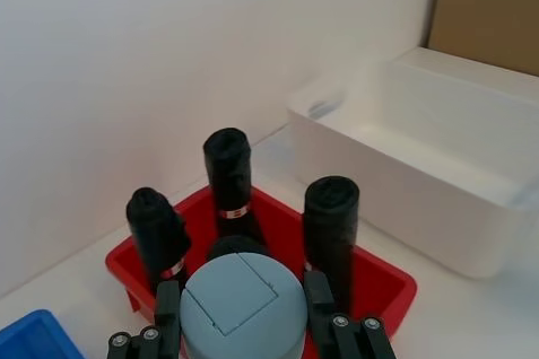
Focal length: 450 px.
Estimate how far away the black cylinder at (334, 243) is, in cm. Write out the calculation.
Physical span: about 4.0 cm
Opposite edges: (303, 242), (353, 245)
Apparent span = sqrt((353 - 303)^2 + (245 - 242)^2) = 50 px
Depth = focal length * physical span / apparent span = 450 * 4.0 / 50 = 36.0 cm
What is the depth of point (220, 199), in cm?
43.0
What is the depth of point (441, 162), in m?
0.611
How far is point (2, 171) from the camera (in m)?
0.440
